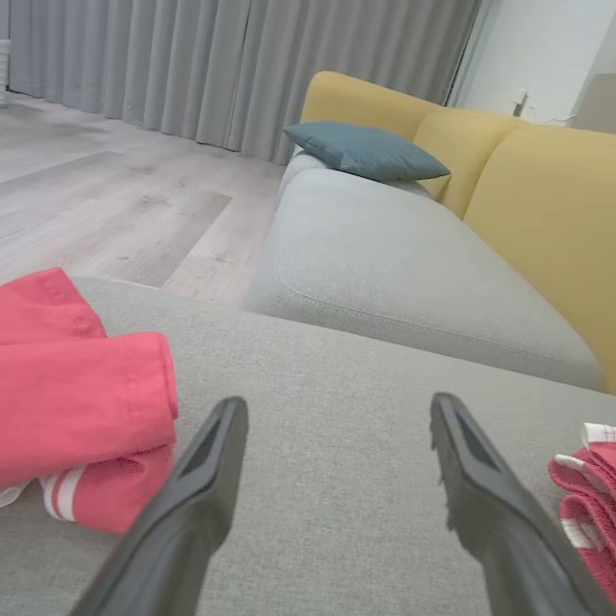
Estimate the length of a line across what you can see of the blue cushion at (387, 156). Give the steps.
Real span ≈ 64.0 cm
Edges: (284, 128), (448, 174)
Apparent span = √((448 − 284)² + (174 − 128)²) = 170 px
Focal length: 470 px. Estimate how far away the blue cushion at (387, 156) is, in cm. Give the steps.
Distance from the camera = focal length × real span ÷ apparent span = 470 × 64.0 ÷ 170 = 176.9 cm
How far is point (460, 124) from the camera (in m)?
1.89
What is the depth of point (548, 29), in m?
1.98
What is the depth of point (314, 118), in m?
2.61
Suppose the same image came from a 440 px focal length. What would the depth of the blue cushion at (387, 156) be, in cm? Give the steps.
Distance from the camera = focal length × real span ÷ apparent span = 440 × 64.0 ÷ 170 = 165.6 cm
